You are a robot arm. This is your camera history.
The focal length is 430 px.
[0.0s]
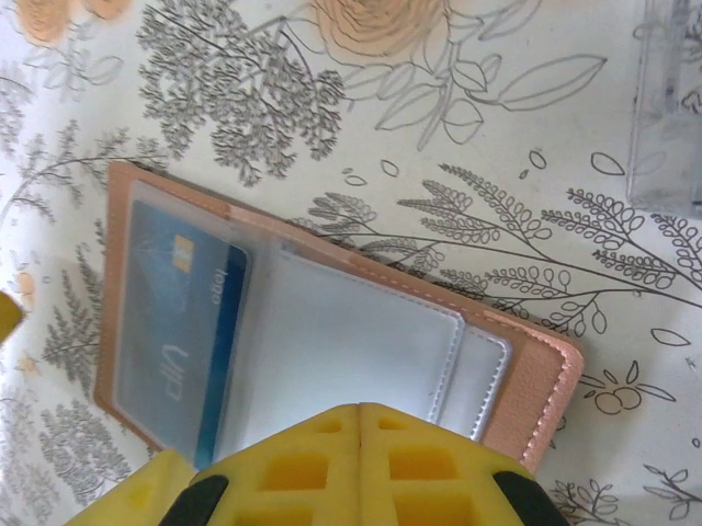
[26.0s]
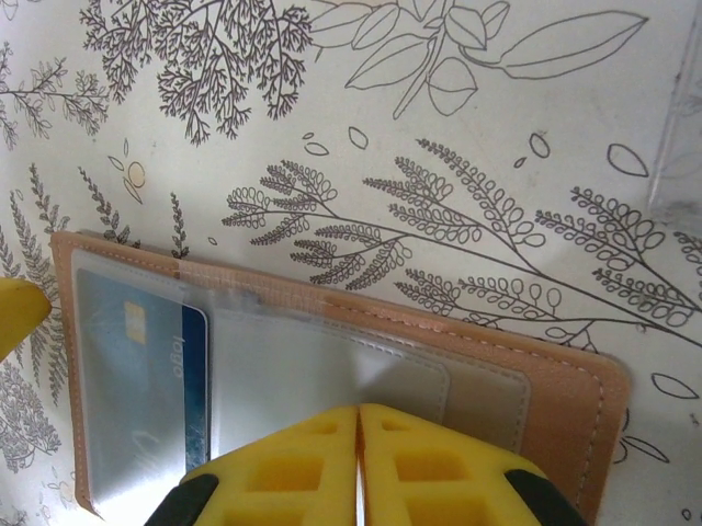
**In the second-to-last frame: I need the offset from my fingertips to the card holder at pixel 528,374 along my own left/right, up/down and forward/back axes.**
You'd move 1.5 inches to the right, 0.3 inches up and 0.3 inches forward.

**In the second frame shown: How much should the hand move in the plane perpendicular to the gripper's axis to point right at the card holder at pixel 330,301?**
Move the gripper 0.2 inches to the left and 0.9 inches up.

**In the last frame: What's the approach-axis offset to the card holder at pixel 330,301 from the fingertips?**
0.5 inches more.

